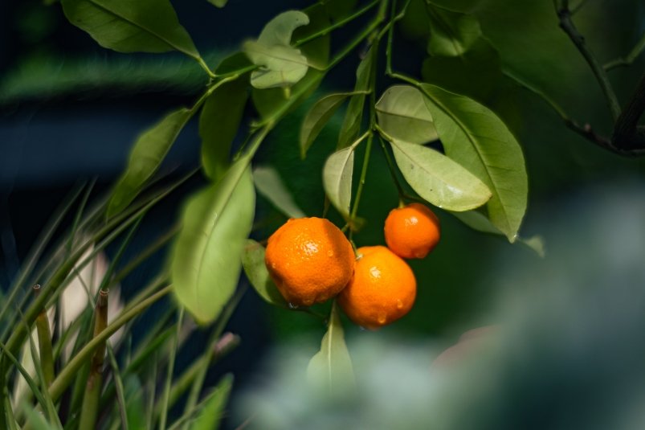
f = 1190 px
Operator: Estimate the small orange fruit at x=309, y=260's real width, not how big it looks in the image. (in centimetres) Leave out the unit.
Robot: 3.7
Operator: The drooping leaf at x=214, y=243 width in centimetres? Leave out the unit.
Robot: 2.5
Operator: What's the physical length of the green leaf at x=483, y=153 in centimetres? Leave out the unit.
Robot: 6.7
